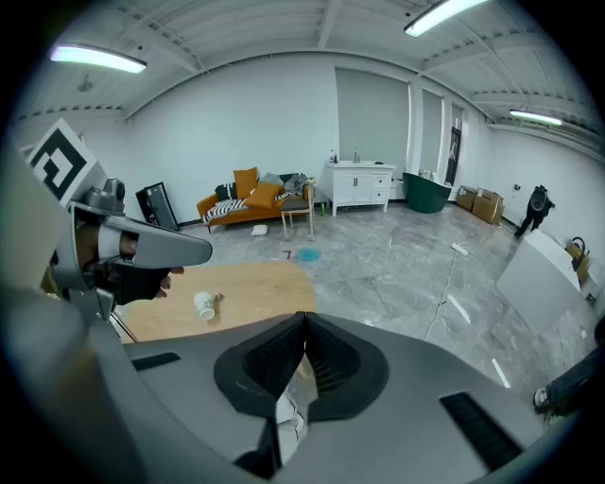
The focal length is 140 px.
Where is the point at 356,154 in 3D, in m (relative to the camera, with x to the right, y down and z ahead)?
(0.857, -1.502, 2.094)

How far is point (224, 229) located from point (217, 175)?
962 millimetres

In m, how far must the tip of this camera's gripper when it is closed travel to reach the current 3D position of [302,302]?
0.408

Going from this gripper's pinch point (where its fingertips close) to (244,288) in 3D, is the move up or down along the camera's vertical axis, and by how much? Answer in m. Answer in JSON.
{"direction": "down", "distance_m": 0.133}

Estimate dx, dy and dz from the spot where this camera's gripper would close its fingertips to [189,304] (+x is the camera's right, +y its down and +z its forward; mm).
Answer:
(-481, 203, 368)

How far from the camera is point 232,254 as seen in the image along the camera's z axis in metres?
1.526

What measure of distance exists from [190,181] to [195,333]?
279.6 centimetres

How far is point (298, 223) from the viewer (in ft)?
6.747

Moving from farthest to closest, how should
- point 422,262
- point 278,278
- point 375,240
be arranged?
point 375,240 → point 422,262 → point 278,278

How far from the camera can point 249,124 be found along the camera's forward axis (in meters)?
1.742

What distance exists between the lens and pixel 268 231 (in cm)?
193.6

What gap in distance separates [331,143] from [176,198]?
9.988ft

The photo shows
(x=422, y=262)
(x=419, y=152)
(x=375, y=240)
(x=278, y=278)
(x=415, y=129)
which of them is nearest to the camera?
(x=278, y=278)

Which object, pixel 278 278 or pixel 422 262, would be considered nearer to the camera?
pixel 278 278

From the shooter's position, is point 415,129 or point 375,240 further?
point 415,129

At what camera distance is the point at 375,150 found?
2163 mm

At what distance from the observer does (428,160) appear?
2285 millimetres

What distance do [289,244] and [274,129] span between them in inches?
71.68

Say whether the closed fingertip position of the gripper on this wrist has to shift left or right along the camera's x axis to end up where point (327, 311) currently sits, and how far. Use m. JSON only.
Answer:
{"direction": "right", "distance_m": 0.153}

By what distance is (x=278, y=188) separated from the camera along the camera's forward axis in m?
1.946

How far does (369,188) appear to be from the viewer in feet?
6.577

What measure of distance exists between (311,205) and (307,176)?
113.6cm

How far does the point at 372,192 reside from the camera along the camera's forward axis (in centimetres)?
204.1

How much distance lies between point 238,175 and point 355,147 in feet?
6.368

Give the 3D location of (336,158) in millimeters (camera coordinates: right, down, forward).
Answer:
(468, -1328, 1994)

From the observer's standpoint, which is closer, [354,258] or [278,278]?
[278,278]

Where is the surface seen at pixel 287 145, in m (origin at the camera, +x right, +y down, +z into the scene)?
(-0.284, -1.562, 1.981)
